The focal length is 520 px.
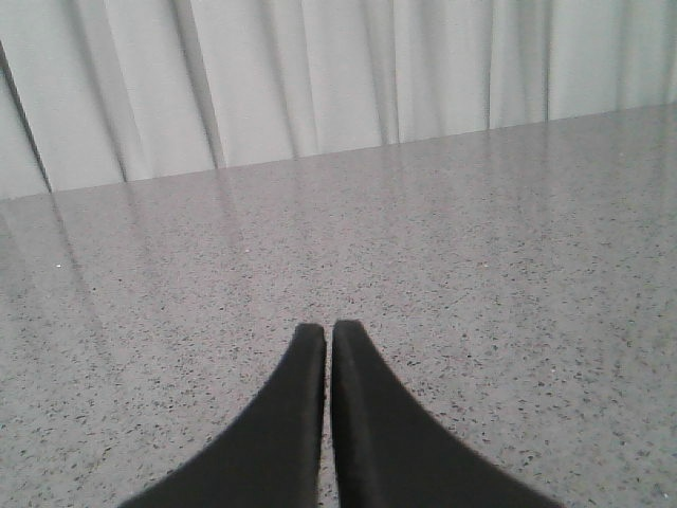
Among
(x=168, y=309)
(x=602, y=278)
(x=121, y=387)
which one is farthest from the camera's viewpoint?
(x=168, y=309)

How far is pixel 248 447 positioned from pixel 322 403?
0.025 m

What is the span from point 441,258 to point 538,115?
443mm

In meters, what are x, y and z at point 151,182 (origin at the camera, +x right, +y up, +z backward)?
(-0.236, 0.066, -0.717)

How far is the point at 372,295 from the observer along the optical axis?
36.1cm

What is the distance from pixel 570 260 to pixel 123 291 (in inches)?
13.38

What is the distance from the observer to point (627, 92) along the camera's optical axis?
74.1 cm

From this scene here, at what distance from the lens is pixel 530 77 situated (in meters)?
0.720

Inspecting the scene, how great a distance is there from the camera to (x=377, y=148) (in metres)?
0.729

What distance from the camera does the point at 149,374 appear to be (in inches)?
12.37

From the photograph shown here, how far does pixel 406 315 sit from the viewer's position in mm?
333

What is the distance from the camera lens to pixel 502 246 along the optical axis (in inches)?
15.88

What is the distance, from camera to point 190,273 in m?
0.435

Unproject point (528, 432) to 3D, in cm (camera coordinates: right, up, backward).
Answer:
(9.1, -9.0, -23.4)

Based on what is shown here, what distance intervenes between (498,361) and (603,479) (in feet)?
0.262

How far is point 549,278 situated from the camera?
1.149ft

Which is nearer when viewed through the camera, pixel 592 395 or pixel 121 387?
pixel 592 395

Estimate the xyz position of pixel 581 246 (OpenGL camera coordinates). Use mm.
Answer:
(188, -11, -386)

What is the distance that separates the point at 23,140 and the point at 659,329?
74.2 centimetres

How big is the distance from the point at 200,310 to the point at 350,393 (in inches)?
11.85

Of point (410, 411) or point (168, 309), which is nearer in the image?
point (410, 411)

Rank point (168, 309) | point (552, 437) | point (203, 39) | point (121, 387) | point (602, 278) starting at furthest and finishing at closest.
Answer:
point (203, 39) > point (168, 309) > point (602, 278) > point (121, 387) > point (552, 437)

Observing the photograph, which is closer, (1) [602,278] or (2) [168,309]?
(1) [602,278]
